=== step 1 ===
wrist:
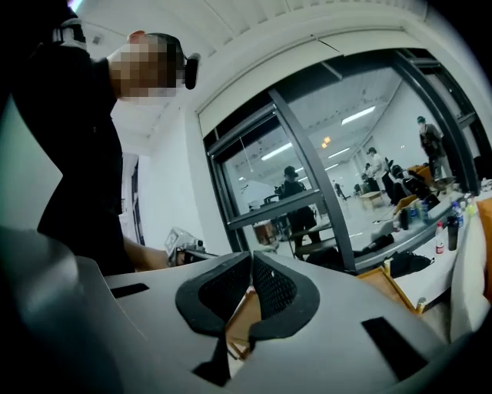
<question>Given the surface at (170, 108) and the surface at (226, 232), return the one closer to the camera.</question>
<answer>surface at (226, 232)</answer>
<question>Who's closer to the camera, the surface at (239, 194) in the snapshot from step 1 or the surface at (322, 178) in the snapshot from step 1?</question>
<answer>surface at (322, 178) in the snapshot from step 1</answer>
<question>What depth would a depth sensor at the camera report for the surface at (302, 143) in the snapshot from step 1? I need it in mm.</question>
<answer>729</answer>
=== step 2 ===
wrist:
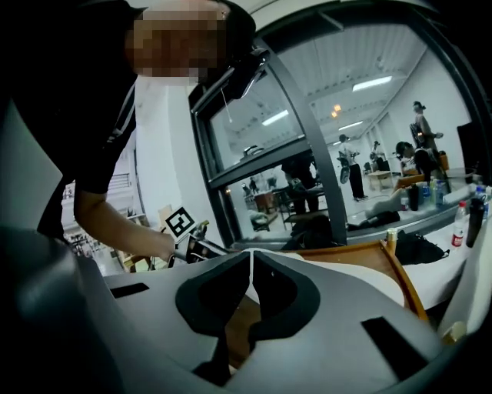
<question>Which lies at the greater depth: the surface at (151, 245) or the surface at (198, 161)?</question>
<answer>surface at (198, 161)</answer>
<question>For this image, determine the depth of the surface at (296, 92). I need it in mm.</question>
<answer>470</answer>
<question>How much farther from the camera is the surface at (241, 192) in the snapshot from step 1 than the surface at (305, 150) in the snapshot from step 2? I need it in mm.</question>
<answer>728</answer>
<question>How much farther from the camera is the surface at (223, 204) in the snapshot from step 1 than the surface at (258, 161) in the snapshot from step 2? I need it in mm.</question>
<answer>403</answer>
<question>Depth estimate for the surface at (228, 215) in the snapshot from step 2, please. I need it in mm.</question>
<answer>1128</answer>
